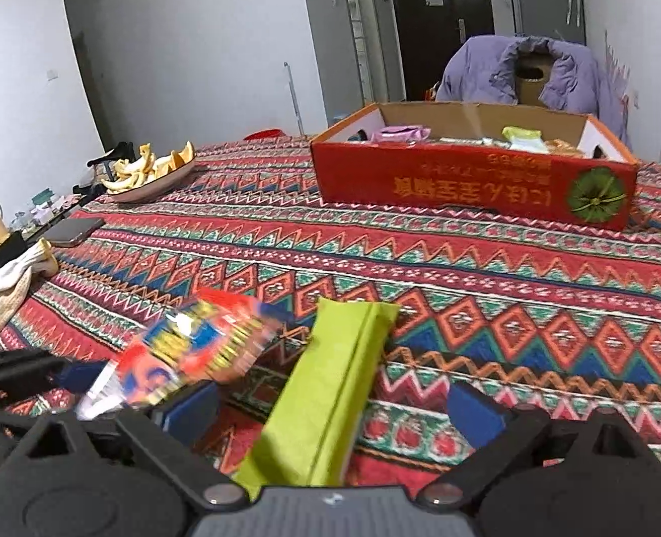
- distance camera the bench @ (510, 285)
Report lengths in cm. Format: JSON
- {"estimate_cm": 24.7}
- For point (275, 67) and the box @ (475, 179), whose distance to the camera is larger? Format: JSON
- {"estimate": "point (275, 67)"}
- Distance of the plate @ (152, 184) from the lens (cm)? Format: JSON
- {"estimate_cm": 53.6}
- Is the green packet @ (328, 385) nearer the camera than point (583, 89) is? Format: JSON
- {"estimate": true}
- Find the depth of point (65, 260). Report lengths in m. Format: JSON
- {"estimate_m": 0.440}
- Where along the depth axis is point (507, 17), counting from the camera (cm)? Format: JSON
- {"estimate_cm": 324.5}
